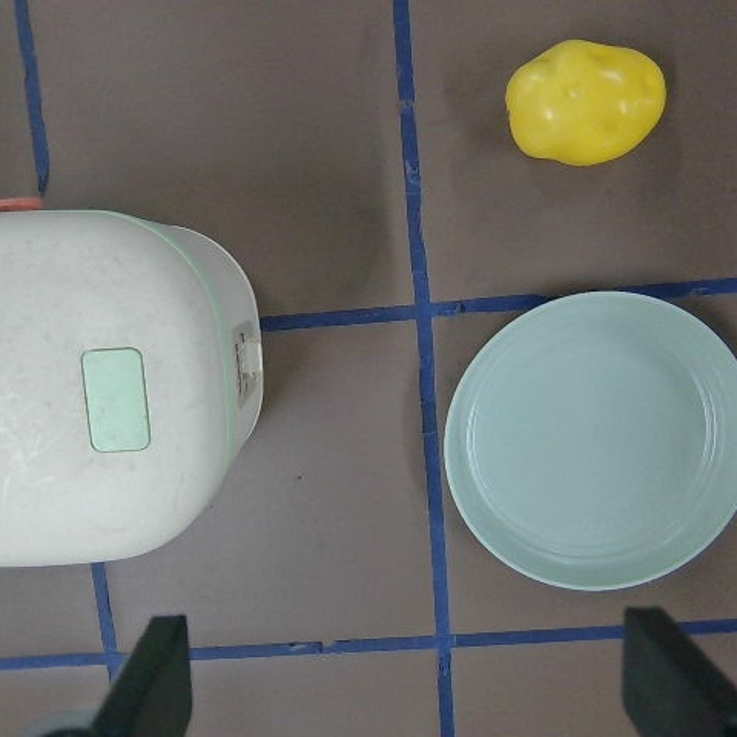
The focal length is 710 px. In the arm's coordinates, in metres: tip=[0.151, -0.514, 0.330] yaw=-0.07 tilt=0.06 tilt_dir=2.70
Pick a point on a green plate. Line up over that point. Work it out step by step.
Green plate: at (602, 429)
Spot straight below the gripper: (394, 408)
Offset right in the image ≈ 0.139 m
Offset up in the image ≈ -0.015 m
Image right, in the arm's axes = (cos(yaw), sin(yaw)) = (cos(-0.07), sin(-0.07)) = (0.998, -0.070)
Image up, in the arm's axes = (-sin(yaw), cos(yaw)) = (0.070, 0.998)
Move = offset right * image right + offset up * image up = 0.139 * (0.998, -0.070) + (-0.015) * (0.070, 0.998) = (0.138, -0.025) m
Goal = tip + move = (0.151, -0.514) + (0.138, -0.025) = (0.289, -0.539) m
Length of the move = sqrt(0.138^2 + (-0.025)^2) = 0.140 m
Lined up before moving (within 0.02 m)? 0.140 >= 0.02, so no
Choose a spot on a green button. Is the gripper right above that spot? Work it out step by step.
Green button: at (111, 369)
Spot straight below the gripper: (394, 408)
Offset right in the image ≈ -0.122 m
Offset up in the image ≈ 0.047 m
Image right, in the arm's axes = (cos(yaw), sin(yaw)) = (cos(-0.07), sin(-0.07)) = (0.998, -0.070)
Image up, in the arm's axes = (-sin(yaw), cos(yaw)) = (0.070, 0.998)
Move = offset right * image right + offset up * image up = -0.122 * (0.998, -0.070) + 0.047 * (0.070, 0.998) = (-0.118, 0.055) m
Goal = tip + move = (0.151, -0.514) + (-0.118, 0.055) = (0.033, -0.459) m
Length of the move = sqrt((-0.118)^2 + 0.055^2) = 0.130 m
Lined up (within 0.02 m)? 0.130 >= 0.02, so no
